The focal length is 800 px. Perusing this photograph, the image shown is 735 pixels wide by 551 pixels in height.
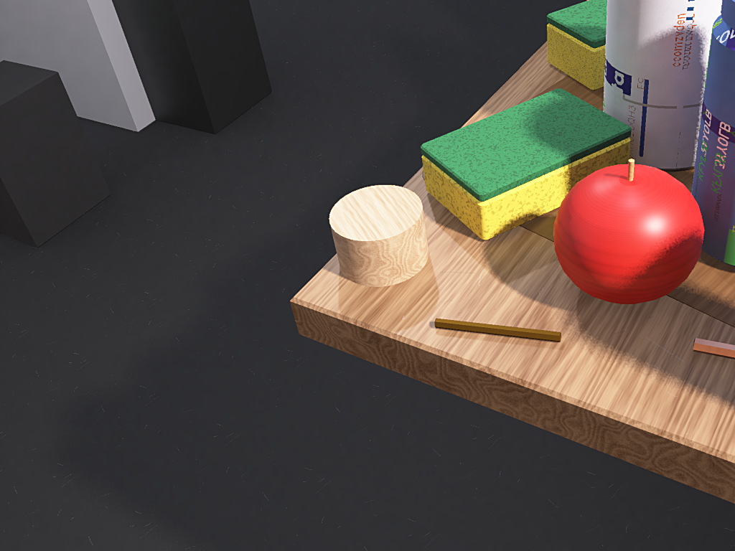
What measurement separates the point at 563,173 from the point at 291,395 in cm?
87.9

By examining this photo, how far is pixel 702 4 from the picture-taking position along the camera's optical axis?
398 millimetres

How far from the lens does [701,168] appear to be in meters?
0.382

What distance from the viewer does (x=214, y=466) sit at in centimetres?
117.1

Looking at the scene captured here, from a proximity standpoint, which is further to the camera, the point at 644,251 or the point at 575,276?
the point at 575,276

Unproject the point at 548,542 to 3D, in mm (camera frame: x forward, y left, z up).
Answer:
(998, -225, -333)

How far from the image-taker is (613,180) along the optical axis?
0.364m

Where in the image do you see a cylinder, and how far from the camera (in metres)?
[380,235], 0.411 metres

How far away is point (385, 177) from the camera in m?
1.685

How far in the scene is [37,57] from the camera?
206.4 cm

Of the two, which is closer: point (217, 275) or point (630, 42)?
point (630, 42)

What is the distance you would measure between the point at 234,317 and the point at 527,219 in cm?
102.8

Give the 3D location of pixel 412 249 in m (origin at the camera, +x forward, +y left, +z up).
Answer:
(0.421, -0.024, 0.014)

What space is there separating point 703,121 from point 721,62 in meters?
0.036

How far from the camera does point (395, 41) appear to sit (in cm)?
219.4

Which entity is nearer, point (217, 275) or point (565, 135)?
point (565, 135)

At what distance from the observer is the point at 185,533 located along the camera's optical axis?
3.580 feet

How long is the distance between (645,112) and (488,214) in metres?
0.107
